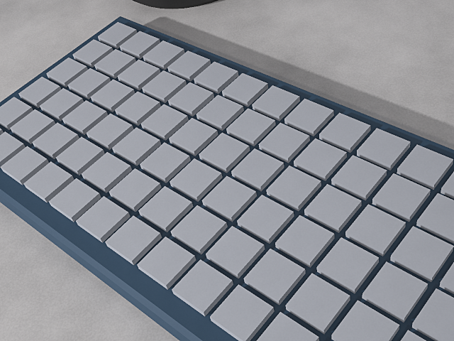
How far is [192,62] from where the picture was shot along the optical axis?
0.310m

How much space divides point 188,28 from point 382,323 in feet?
0.744

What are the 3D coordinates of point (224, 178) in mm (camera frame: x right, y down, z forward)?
(-1, 3, 252)

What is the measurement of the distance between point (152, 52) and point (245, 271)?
0.149m

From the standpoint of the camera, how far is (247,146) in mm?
263

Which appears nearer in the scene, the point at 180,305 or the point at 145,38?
the point at 180,305

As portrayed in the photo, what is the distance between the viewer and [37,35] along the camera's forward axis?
0.383 metres

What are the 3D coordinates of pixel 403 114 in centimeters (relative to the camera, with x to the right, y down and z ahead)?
(8.5, -2.7, 28.5)

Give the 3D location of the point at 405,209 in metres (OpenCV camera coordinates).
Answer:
(0.068, 0.015, 0.227)

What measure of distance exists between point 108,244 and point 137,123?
0.072 meters

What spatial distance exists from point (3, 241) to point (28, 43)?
0.159 meters

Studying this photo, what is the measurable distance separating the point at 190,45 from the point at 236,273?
0.152m

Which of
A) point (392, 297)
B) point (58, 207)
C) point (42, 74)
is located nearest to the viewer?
point (392, 297)

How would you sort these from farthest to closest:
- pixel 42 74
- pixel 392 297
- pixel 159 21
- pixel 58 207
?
pixel 159 21
pixel 42 74
pixel 58 207
pixel 392 297

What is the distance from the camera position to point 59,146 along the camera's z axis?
0.282 metres

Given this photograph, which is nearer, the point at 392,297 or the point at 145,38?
the point at 392,297

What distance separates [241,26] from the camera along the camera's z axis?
35.5 centimetres

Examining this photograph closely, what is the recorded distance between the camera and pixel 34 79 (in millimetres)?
327

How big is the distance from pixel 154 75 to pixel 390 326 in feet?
0.583

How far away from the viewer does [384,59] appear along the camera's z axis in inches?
12.39

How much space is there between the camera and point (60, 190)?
26.6 centimetres

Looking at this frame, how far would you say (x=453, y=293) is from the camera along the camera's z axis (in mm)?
204
